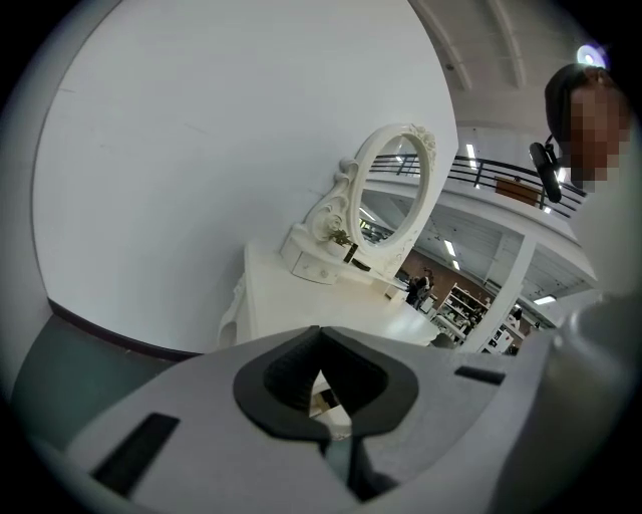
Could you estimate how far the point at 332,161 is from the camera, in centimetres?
Looks like 49.2 centimetres.

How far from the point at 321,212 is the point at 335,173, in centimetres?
approx 15.9 centimetres

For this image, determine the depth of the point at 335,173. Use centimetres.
51.7 centimetres, roughly.

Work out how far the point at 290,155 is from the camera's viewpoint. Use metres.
0.424 metres from the camera.

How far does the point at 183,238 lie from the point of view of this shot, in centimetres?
37.1 centimetres from the camera.

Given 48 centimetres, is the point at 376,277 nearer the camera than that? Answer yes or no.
no

